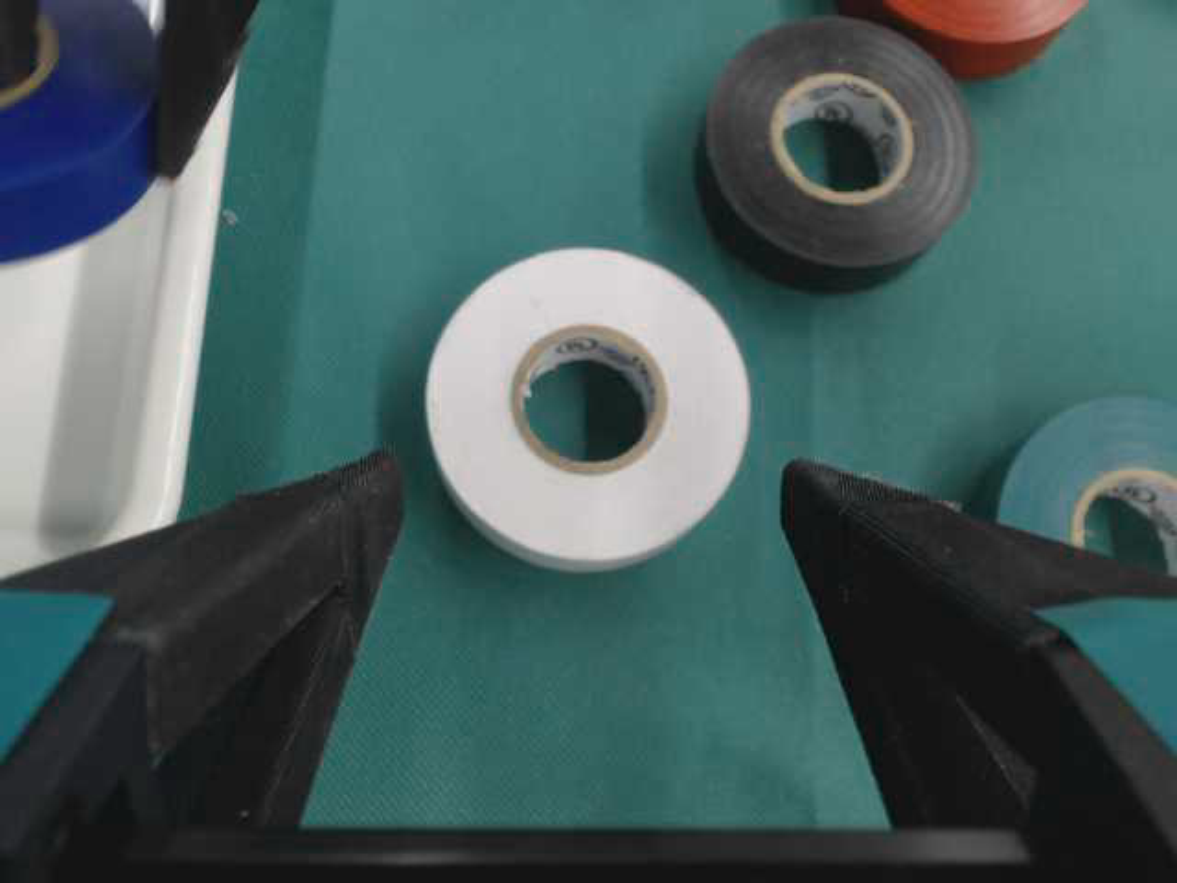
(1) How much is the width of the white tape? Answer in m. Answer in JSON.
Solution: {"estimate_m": 0.075}
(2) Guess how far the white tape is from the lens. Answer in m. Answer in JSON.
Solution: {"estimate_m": 0.270}
